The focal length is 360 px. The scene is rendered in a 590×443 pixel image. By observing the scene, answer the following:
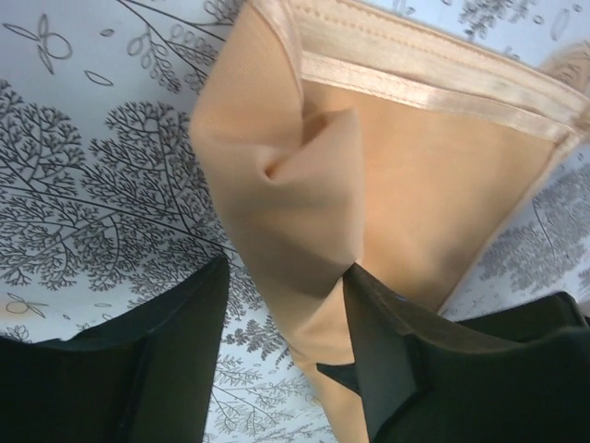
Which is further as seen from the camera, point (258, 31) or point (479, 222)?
point (479, 222)

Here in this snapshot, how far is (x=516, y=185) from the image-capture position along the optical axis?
7.06 inches

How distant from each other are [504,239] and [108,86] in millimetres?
218

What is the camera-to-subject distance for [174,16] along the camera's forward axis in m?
0.091

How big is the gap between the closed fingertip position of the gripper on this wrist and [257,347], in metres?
0.075

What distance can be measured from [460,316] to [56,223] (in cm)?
25.8

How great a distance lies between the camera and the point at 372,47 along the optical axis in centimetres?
11.2

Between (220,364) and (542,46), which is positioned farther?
(220,364)

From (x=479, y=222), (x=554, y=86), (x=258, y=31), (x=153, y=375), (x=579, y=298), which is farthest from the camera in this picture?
(x=579, y=298)

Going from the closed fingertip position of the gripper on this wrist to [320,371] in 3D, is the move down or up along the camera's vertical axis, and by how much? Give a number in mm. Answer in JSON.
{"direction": "down", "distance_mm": 64}

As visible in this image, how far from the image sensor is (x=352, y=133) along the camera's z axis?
0.121m

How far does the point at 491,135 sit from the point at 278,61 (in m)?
0.106

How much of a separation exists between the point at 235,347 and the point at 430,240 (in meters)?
0.118

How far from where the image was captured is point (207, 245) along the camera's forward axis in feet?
0.467

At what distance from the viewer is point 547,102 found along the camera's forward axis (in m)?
0.151

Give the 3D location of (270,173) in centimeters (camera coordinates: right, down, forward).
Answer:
(-0.5, -1.6, 11.5)

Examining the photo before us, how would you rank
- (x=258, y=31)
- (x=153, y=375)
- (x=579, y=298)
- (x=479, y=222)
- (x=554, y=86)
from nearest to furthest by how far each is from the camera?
(x=153, y=375), (x=258, y=31), (x=554, y=86), (x=479, y=222), (x=579, y=298)

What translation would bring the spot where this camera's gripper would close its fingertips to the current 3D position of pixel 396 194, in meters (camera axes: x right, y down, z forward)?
(0.049, -0.031, 0.007)

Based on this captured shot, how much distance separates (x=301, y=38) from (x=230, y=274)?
97mm

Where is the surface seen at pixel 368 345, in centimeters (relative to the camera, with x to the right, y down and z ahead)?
(2.4, 3.6, 10.7)

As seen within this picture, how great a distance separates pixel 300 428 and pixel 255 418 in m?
0.064

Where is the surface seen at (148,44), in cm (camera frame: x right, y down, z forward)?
(-3.6, -4.7, 9.3)

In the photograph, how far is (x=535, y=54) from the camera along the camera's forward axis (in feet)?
0.439

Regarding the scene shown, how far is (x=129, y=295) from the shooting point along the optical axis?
0.147 metres

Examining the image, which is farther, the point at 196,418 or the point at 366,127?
the point at 366,127

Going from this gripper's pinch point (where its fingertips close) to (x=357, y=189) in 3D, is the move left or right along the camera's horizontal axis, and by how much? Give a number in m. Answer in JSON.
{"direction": "right", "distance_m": 0.026}

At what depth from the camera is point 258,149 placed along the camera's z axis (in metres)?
0.109
